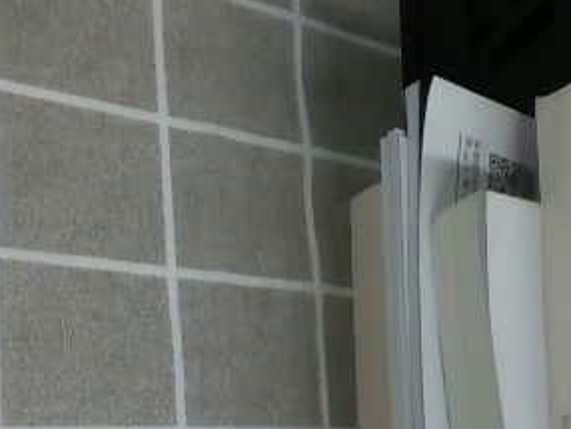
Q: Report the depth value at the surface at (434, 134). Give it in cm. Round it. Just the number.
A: 31
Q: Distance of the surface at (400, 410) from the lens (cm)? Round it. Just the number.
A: 30
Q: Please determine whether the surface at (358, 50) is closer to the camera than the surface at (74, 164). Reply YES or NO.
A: NO
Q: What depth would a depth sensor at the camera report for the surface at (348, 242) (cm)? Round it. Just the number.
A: 38
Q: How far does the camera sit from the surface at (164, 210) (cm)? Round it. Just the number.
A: 34
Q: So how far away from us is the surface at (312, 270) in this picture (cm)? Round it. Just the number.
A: 36
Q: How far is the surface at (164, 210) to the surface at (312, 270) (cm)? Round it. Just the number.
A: 5
